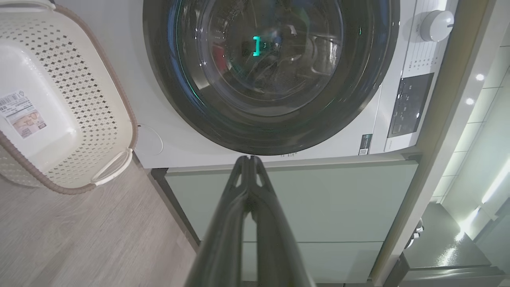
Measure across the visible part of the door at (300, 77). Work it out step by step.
True span ~ 46.9 cm
Endpoints: (155, 77), (383, 77)
Apparent span = 383 - 155 = 228 px
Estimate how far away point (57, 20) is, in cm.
31.6
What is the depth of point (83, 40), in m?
0.36
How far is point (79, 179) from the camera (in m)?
0.36
